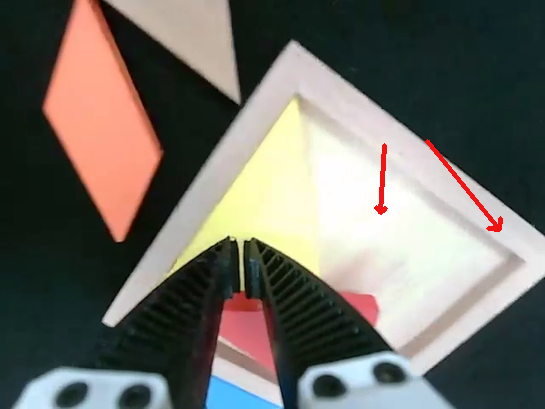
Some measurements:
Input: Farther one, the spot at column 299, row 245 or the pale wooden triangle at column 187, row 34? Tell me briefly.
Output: the spot at column 299, row 245
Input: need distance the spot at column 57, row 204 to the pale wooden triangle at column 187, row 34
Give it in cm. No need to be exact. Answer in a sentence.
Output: My estimate is 8 cm.
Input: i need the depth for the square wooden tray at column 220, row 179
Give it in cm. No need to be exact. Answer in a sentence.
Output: Its depth is about 14 cm.
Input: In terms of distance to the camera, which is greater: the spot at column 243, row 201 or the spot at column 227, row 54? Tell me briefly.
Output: Probably the spot at column 243, row 201.
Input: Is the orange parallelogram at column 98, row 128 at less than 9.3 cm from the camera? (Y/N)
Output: N
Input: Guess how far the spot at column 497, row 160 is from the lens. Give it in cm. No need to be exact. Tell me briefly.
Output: Estimated at 14 cm.
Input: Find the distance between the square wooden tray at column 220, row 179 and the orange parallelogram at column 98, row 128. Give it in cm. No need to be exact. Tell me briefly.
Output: roughly 4 cm
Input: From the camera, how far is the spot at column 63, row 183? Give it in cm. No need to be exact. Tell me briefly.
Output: Close to 14 cm.
